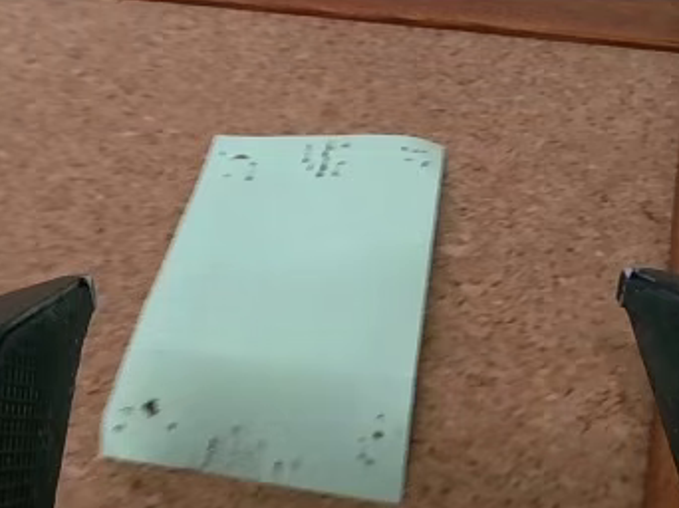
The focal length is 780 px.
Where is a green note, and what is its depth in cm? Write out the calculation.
Position in the image: (286, 312)
Endpoints: (151, 289), (423, 323)
Apparent size = sqrt((423 - 151)^2 + (323 - 289)^2) = 274 px
Real size: about 5.0 cm
Depth = focal length * real size / apparent size = 780 * 5.0 / 274 = 14.2 cm
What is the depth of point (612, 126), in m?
0.153
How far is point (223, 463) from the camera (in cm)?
12.3
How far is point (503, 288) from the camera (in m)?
0.135
